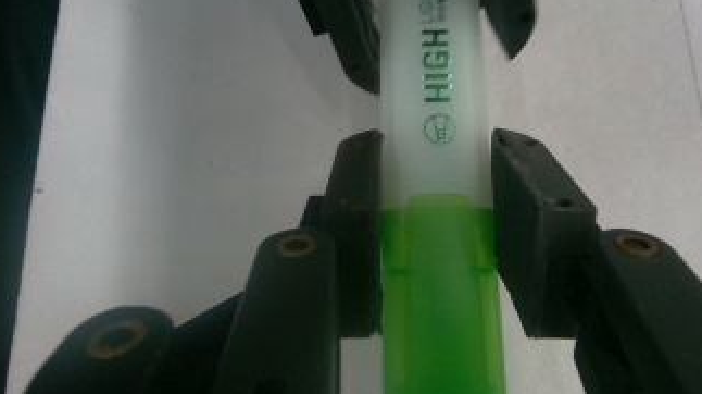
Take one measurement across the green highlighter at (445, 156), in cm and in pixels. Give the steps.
Actual size ≈ 2.0 cm
Endpoints: (384, 158), (491, 155)
Size in the image = sqrt((491 - 384)^2 + (158 - 155)^2) = 107 px
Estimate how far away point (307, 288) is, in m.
0.060
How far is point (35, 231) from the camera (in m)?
0.134
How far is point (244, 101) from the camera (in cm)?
14.3
